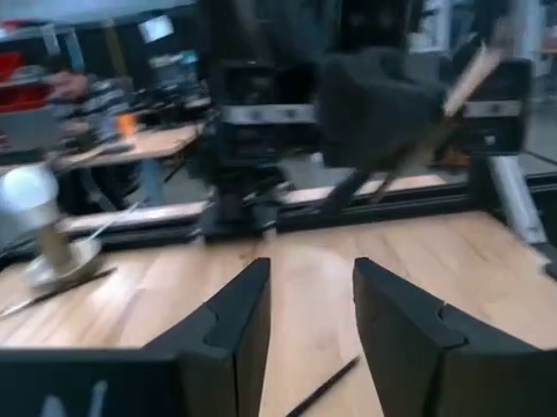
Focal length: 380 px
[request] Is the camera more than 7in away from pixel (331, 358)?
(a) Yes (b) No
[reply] a
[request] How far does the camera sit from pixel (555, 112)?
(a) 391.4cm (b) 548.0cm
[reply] a
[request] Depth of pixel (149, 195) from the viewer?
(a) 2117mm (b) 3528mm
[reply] a
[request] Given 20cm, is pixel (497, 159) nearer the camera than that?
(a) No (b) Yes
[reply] a
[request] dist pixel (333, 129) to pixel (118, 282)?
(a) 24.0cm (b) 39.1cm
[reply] b
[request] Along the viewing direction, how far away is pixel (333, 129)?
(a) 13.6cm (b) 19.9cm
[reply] b
